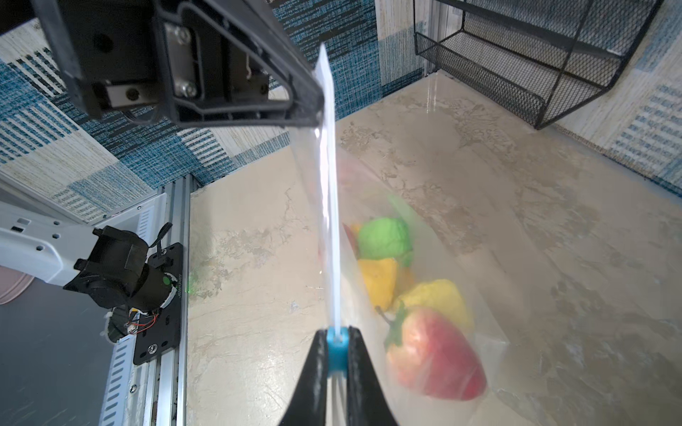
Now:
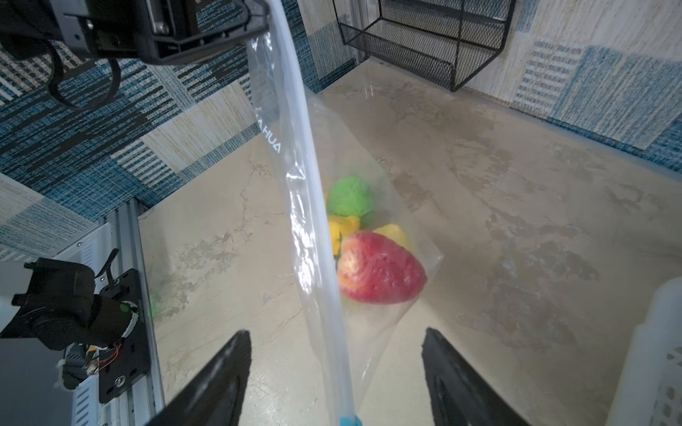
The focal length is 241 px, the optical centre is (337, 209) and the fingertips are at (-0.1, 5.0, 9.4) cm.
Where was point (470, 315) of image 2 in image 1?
[516, 395]
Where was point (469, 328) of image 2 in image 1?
[511, 410]
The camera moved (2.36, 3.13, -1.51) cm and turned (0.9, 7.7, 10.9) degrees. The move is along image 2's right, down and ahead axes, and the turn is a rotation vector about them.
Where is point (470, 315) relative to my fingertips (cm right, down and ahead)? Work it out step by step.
Match in image 1: (516, 395)
Lens distortion: small, but non-square pixels can throw off triangulation
Depth ≈ 29.0 cm
Right of the camera ≈ 16.2 cm
Down from the camera ≈ 12.0 cm
Offset = (right, down, depth) − fingertips = (16.2, 12.0, 29.0) − (-0.1, 5.0, 9.4) = (16.3, 7.0, 19.6) cm
Is that point where the fingertips would close? no
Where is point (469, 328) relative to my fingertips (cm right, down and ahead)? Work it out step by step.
Match in image 1: (511, 410)
Lens distortion: small, but non-square pixels can throw off triangulation
Depth ≈ 28.4 cm
Right of the camera ≈ 15.7 cm
Down from the camera ≈ 13.2 cm
Offset = (right, down, depth) − fingertips = (15.7, 13.2, 28.4) − (-0.1, 5.0, 9.4) = (15.8, 8.2, 19.0) cm
Is that point where the fingertips would close? no
